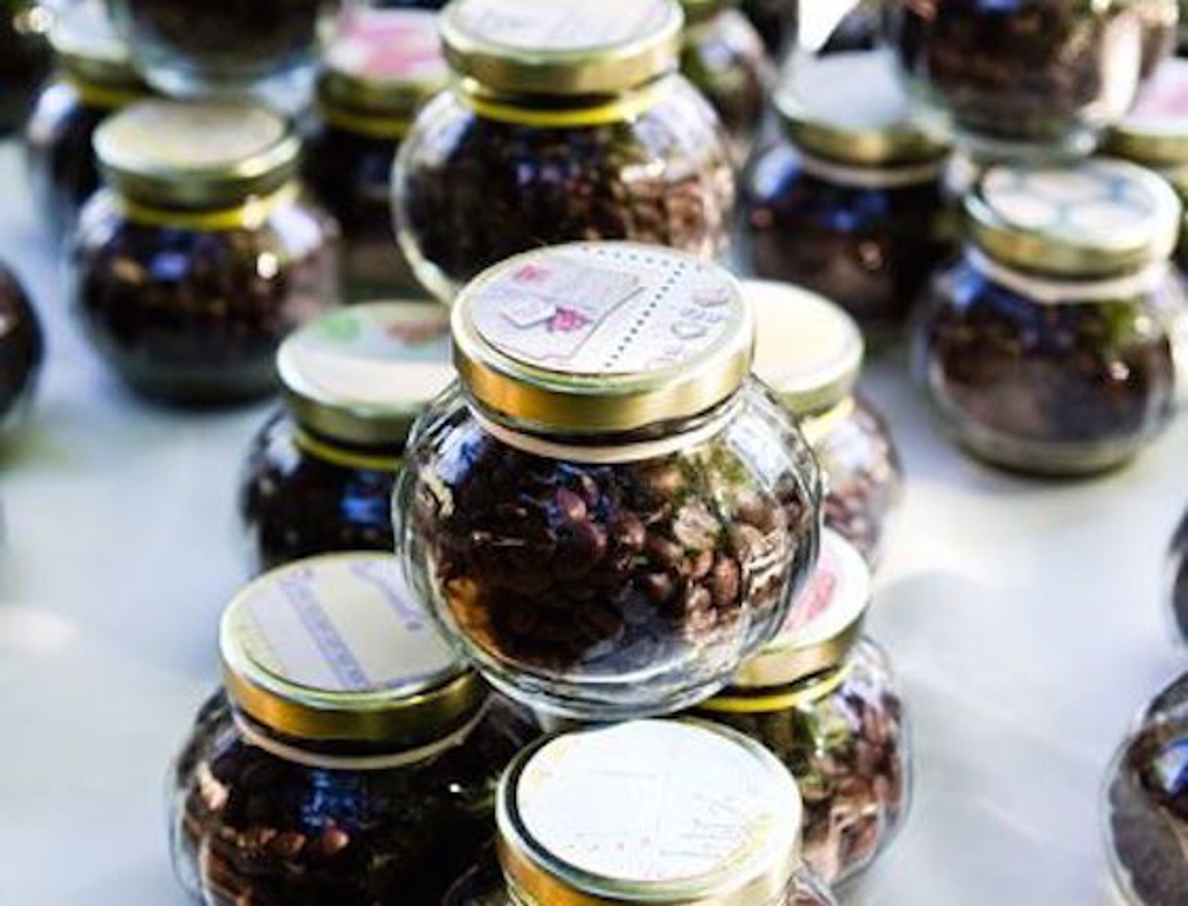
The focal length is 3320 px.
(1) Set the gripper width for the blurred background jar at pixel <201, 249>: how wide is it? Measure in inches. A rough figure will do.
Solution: 3 inches
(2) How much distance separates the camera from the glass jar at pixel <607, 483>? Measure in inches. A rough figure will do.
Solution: 22 inches
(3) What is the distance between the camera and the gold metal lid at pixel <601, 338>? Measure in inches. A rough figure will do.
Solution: 22 inches
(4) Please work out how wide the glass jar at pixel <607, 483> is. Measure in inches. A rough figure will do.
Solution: 3 inches
